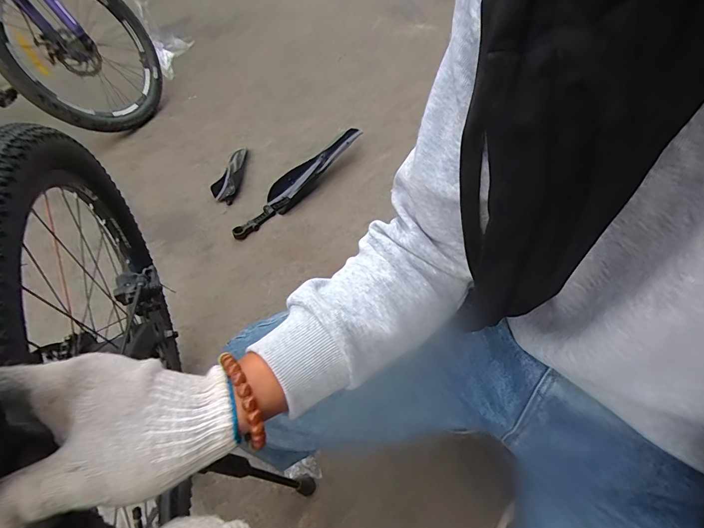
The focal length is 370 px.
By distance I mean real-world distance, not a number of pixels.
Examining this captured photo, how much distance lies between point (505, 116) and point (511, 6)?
0.149 ft

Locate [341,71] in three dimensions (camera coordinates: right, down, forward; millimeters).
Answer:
(-43, -807, 1568)

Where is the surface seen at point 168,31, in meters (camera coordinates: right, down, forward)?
(-0.862, -1.089, 1.752)

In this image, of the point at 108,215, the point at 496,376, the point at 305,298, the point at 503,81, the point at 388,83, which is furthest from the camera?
the point at 388,83

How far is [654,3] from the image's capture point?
13.9 centimetres

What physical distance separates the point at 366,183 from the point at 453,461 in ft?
2.56

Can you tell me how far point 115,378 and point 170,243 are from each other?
0.88m

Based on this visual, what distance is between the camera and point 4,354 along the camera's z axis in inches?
9.59

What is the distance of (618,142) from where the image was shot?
15.9 centimetres

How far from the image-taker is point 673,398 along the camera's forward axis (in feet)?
0.70

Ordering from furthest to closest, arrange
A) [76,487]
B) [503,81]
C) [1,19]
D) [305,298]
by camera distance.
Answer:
[1,19] → [305,298] → [76,487] → [503,81]

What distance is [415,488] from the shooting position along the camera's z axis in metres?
0.60

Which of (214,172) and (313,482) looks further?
(214,172)

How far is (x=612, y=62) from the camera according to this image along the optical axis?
14.9 cm

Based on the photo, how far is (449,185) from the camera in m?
0.29

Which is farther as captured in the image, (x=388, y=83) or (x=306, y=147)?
(x=388, y=83)

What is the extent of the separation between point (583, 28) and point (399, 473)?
63.3cm

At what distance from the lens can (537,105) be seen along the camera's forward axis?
0.16m

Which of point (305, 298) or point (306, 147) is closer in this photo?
point (305, 298)

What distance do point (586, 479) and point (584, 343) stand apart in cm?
16.2

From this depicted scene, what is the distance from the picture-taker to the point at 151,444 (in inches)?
8.31

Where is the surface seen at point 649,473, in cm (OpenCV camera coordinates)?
(23.1, 16.3, 29.1)

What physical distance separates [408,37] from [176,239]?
142.3 cm
